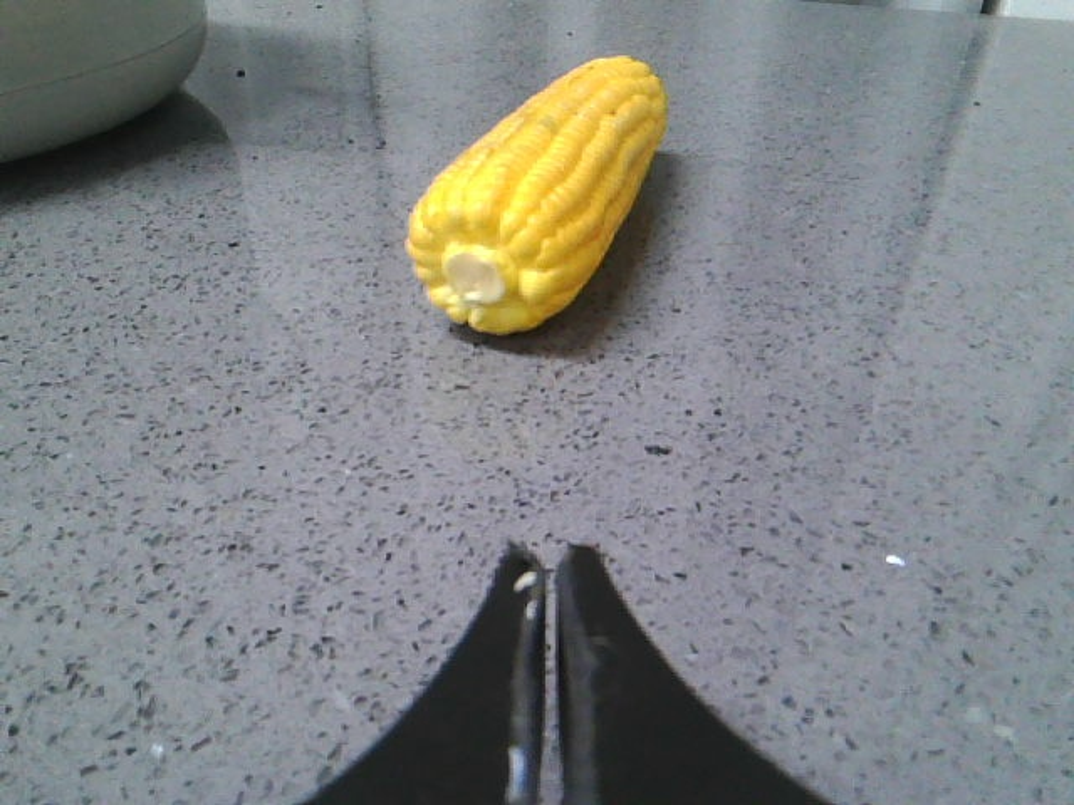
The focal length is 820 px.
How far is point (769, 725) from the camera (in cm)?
14.3
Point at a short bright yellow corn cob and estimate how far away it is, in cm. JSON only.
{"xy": [512, 227], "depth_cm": 21.0}
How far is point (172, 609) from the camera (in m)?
0.160
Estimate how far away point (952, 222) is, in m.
0.305
